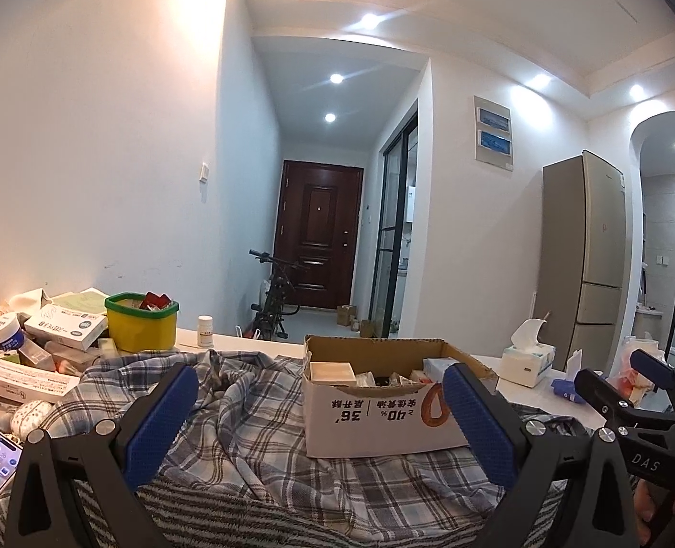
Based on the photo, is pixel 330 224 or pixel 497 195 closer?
pixel 497 195

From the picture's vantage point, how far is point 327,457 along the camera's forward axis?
0.262 meters

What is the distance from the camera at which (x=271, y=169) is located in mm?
3215

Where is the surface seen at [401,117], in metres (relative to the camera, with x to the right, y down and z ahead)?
(0.604, -1.433, 2.381)

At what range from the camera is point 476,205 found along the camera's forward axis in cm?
170.1

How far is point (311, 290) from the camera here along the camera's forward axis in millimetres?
4359

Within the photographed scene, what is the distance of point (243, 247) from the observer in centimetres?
241.7

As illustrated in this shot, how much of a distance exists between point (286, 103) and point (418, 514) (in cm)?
336.3

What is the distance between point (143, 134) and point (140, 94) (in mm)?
144

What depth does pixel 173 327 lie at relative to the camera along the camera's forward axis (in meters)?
0.473

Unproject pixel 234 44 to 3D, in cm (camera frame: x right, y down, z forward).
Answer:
(-57.6, -135.6, 125.7)

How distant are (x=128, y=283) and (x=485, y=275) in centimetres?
190.6

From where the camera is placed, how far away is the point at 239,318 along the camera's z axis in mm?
2467

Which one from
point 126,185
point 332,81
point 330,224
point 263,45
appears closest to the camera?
point 126,185

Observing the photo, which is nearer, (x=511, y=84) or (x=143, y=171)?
(x=143, y=171)

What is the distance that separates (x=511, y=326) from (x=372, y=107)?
7.906ft

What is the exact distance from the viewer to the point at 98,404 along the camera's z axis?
0.215 meters

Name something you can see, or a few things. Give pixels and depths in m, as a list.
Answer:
- cardboard box [383, 415]: 0.266 m
- striped cloth [302, 530]: 0.131 m
